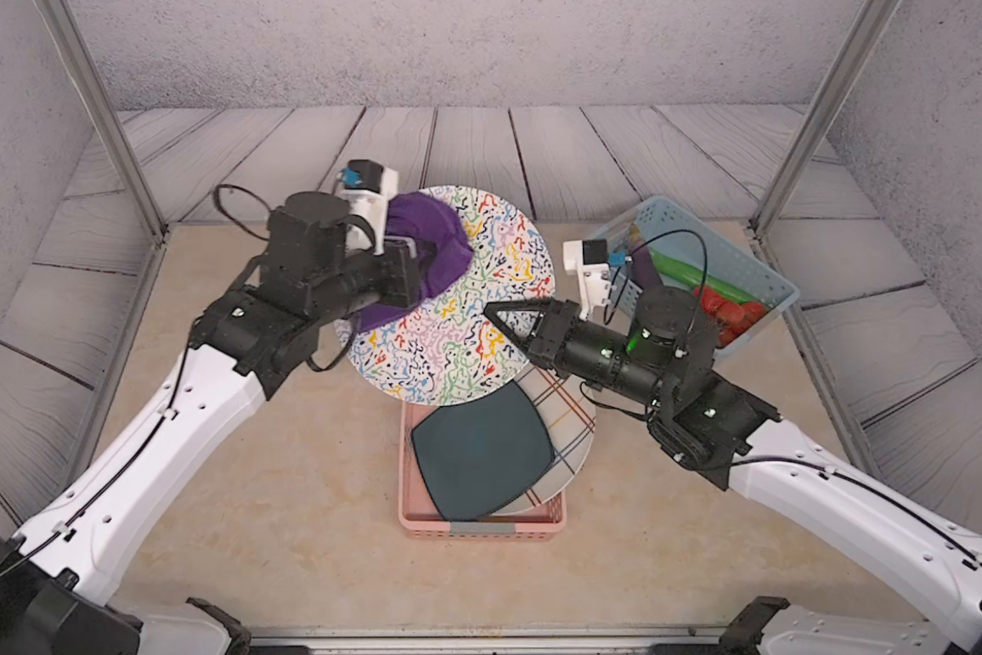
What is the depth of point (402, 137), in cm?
112.6
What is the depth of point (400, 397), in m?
0.69
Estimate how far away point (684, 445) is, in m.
0.55
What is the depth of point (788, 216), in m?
1.20
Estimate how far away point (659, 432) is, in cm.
57.1
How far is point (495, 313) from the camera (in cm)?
69.4
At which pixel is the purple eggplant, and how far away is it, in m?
(642, 269), 1.142 m
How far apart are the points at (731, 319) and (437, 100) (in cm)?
59.4
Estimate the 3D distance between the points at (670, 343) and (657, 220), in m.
0.70
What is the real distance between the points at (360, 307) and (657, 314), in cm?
26.8
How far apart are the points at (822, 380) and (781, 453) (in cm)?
65.7
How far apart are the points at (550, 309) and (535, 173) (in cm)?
58.4
